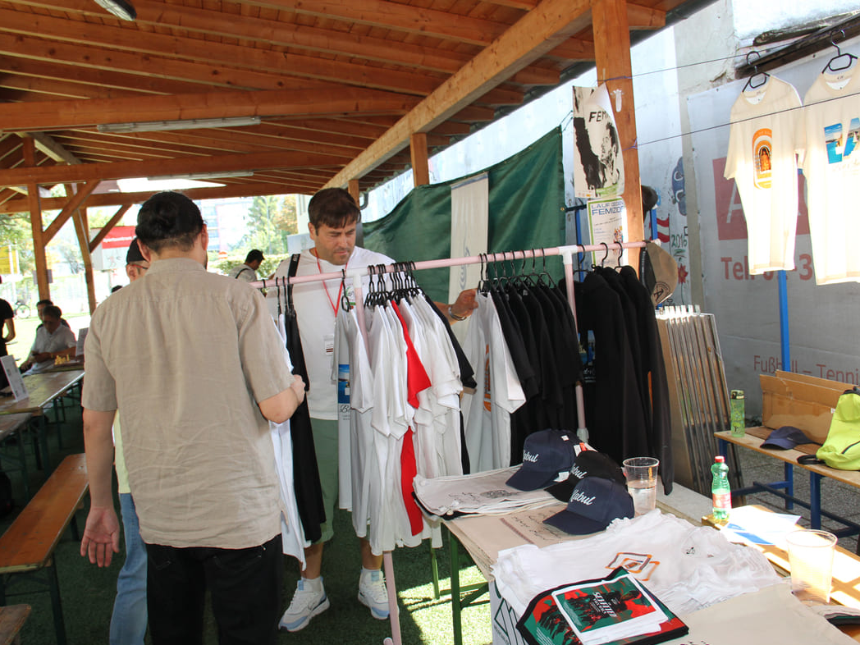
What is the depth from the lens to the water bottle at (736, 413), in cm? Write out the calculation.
Edges: (736, 389), (738, 437)
Real span across the line of sight ≈ 26.8 cm
Span in pixels = √((738 - 736)² + (437 - 389)²) = 48 px
Focal length ≈ 630 px
Depth = focal length · real span / span in pixels = 630 · 26.8 / 48 = 351.8 cm
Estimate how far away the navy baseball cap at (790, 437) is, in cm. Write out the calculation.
Edges: (764, 441), (813, 441)
Real span across the line of sight ≈ 25.5 cm
Span in pixels = 813 - 764 = 49 px
Depth = focal length · real span / span in pixels = 630 · 25.5 / 49 = 327.9 cm
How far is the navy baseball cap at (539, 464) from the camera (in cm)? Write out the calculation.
Edges: (558, 430), (531, 491)
Real span across the line of sight ≈ 22.8 cm
Span in pixels = √((558 - 531)² + (491 - 430)²) = 67 px
Depth = focal length · real span / span in pixels = 630 · 22.8 / 67 = 214.4 cm
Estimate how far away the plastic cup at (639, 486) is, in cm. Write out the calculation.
Edges: (640, 456), (640, 515)
Real span across the line of sight ≈ 17.3 cm
Span in pixels = 515 - 456 = 59 px
Depth = focal length · real span / span in pixels = 630 · 17.3 / 59 = 184.7 cm
